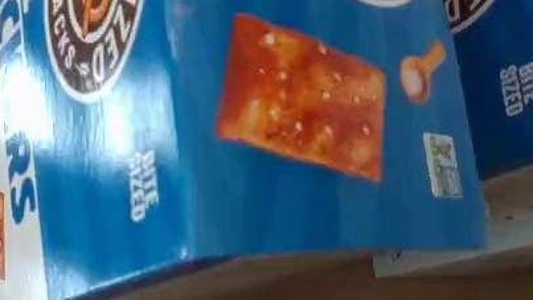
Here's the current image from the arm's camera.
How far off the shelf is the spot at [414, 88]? Its height is 21.6 cm.
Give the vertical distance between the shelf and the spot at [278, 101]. Its height is 21.6 cm.
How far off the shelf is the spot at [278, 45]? Its height is 21.7 cm.
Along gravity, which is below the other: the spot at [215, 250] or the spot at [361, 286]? It's the spot at [361, 286].
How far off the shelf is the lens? The camera is at 32.8 cm.
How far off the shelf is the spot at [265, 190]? Its height is 21.5 cm.
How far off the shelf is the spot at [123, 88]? It's 18.8 cm up.
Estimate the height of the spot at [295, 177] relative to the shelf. It's 21.6 cm up.
